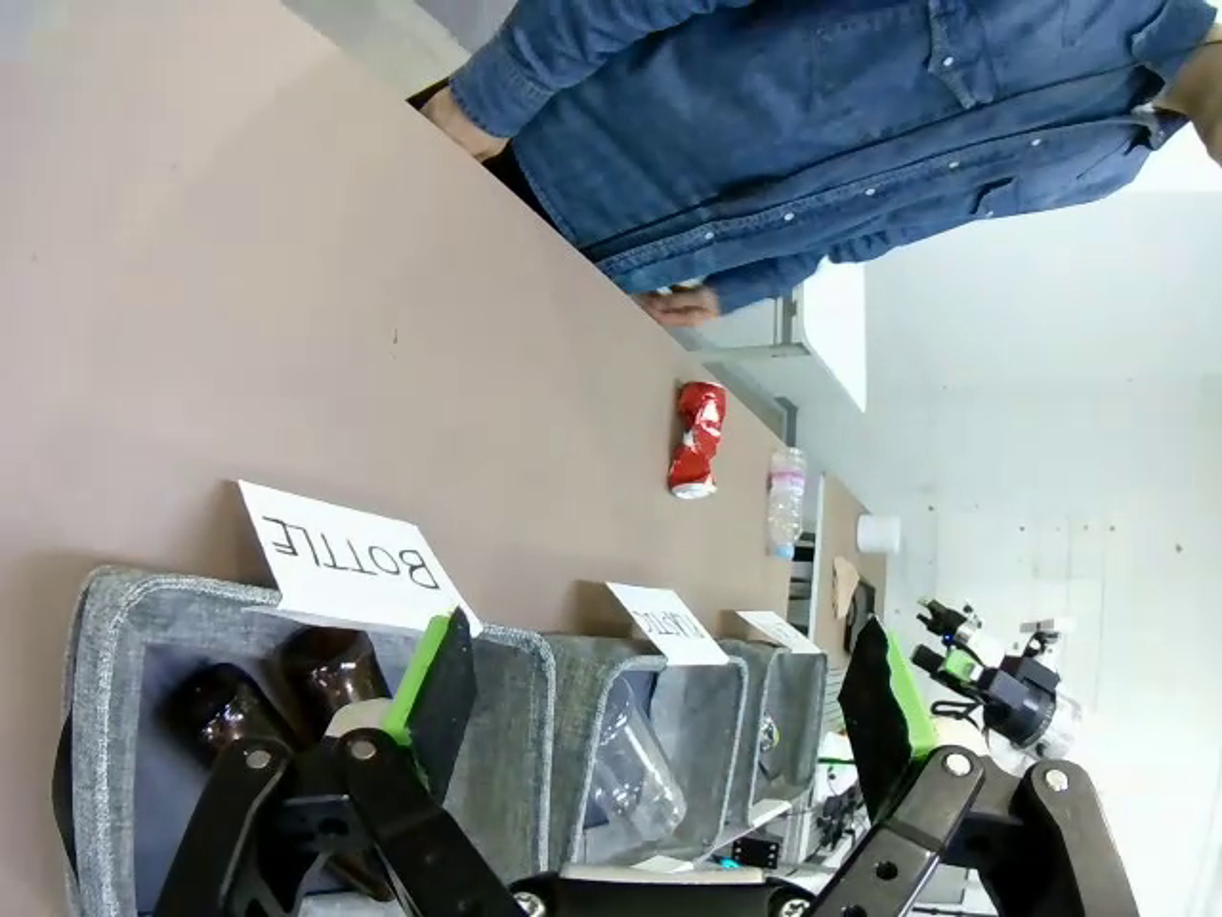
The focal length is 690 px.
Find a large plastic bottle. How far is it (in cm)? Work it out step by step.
Position in the image: (787, 482)
Endpoints: (782, 556), (789, 448)
Size in the image = sqrt((789 - 782)^2 + (556 - 448)^2) = 108 px
Physical size ≈ 17.1 cm
Depth = focal length * physical size / size in the image = 690 * 17.1 / 108 = 109.3 cm
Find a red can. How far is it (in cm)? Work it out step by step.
Position in the image: (701, 400)
Endpoints: (690, 496), (704, 383)
Size in the image = sqrt((704 - 690)^2 + (496 - 383)^2) = 114 px
Physical size ≈ 13.1 cm
Depth = focal length * physical size / size in the image = 690 * 13.1 / 114 = 79.3 cm
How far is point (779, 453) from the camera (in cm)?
107.6
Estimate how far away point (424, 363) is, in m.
0.47
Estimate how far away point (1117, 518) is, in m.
2.96
